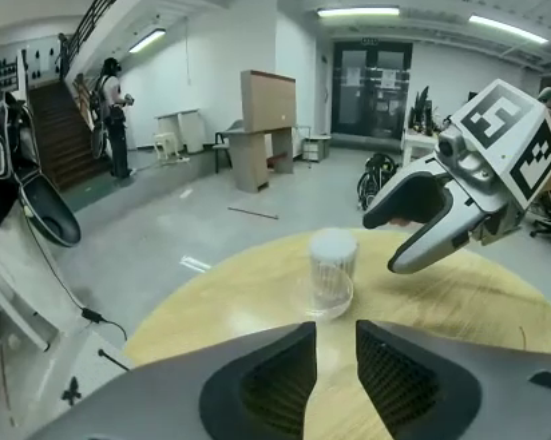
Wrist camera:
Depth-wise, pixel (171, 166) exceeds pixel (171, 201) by 1.4 ft.
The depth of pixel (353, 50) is 11.9 ft.
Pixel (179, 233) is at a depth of 6.1 ft.
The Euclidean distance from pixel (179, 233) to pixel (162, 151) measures 8.4 ft.
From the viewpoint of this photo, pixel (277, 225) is 6.0 ft away.
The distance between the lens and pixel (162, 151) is 11.9 ft.
